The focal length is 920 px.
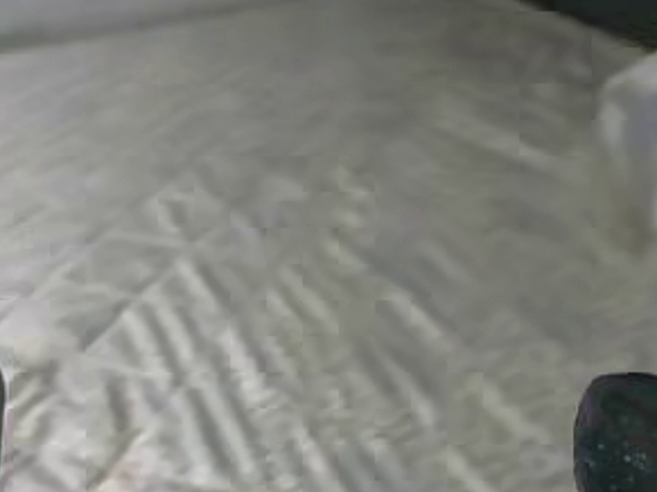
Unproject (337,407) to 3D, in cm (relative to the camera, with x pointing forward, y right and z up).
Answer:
(65.7, 0.6, -11.6)

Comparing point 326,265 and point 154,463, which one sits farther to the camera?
point 326,265

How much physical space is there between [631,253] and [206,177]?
43.1 cm

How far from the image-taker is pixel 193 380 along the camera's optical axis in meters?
0.689

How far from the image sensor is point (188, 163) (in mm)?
1020

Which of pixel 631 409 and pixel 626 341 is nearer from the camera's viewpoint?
pixel 631 409

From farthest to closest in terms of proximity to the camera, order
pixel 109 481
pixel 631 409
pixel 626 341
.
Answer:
pixel 626 341 > pixel 109 481 > pixel 631 409

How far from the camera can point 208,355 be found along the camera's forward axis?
715 millimetres

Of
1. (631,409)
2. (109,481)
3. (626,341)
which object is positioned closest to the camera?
(631,409)

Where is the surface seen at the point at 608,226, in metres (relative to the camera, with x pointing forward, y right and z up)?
(0.885, 0.257, 0.016)

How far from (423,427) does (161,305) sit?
0.261 metres

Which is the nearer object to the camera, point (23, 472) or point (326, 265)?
point (23, 472)

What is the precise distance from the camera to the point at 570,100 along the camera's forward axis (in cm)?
115.1

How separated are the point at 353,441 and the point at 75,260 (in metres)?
0.356

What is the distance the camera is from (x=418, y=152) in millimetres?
1035

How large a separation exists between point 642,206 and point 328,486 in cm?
41.6

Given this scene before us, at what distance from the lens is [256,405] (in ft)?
2.168

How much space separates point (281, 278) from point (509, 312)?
0.195m

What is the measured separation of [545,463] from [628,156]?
396mm

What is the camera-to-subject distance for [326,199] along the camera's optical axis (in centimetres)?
94.3

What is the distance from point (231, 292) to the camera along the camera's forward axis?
793mm

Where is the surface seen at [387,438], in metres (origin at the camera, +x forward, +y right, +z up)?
(0.627, 0.040, -0.133)

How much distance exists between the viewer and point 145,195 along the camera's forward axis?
0.956 metres
